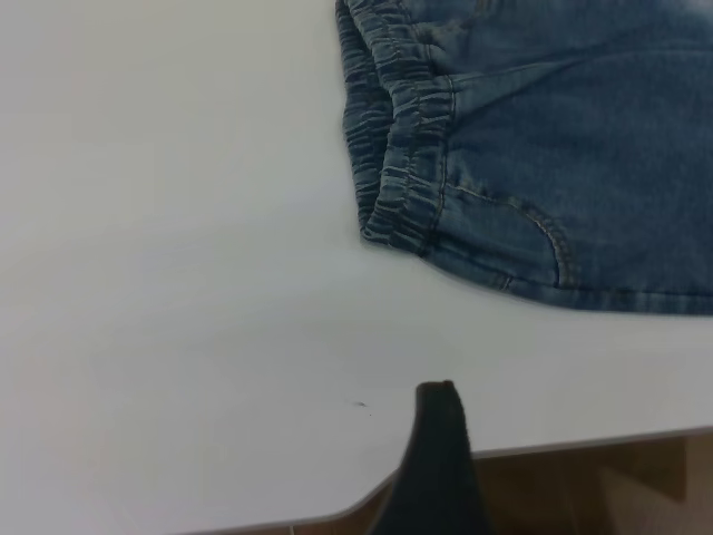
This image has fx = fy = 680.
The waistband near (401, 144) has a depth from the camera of 445 mm.
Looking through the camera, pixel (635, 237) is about 438 mm away.
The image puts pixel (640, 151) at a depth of 459 mm.
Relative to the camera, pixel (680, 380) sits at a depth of 406 mm.
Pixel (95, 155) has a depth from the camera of 490 mm.
